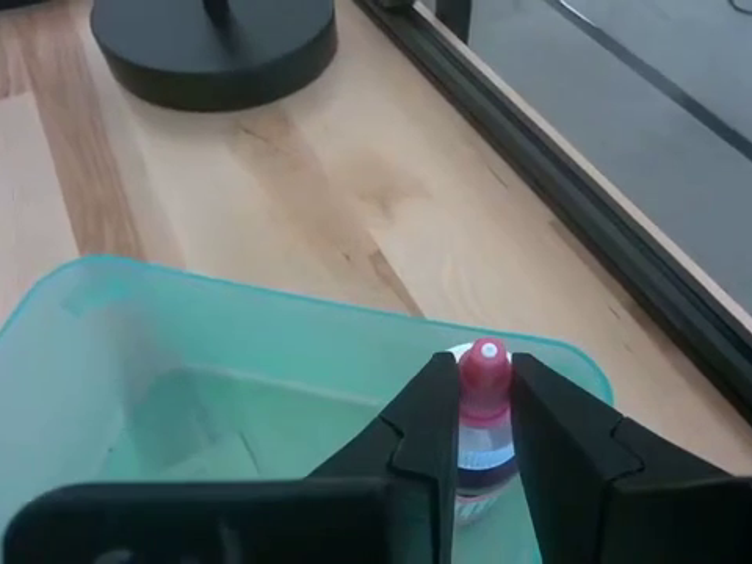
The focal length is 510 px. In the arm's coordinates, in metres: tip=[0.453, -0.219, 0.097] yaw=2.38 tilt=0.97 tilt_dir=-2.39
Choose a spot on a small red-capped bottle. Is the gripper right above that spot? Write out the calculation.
Small red-capped bottle: pixel (483, 376)
Where the gripper would land: (482, 370)
Gap right in the picture ~ -0.001 m
Gap up in the picture ~ -0.004 m
Picture right, in the arm's axes = (cos(yaw), sin(yaw)) = (cos(2.38), sin(2.38)) = (-0.724, 0.690)
Picture up, in the arm's axes = (-sin(yaw), cos(yaw)) = (-0.690, -0.724)
Move = gap right * picture right + gap up * picture up = -0.001 * (-0.724, 0.690) + (-0.004) * (-0.690, -0.724) = (0.003, 0.002) m
Target = tip + move = (0.453, -0.219) + (0.003, 0.002) = (0.456, -0.217) m
Distance to move = sqrt(0.003**2 + 0.002**2) = 0.004 m
Lined up (within 0.02 m)? 0.004 < 0.02, so yes
